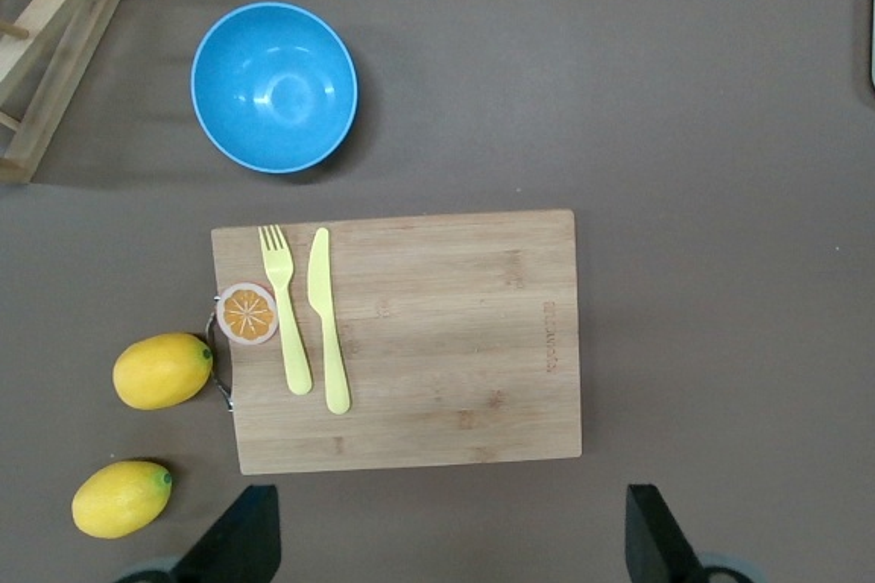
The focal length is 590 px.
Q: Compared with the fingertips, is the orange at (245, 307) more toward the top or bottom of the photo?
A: top
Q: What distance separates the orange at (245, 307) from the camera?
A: about 54 centimetres
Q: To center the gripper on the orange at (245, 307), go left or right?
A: left
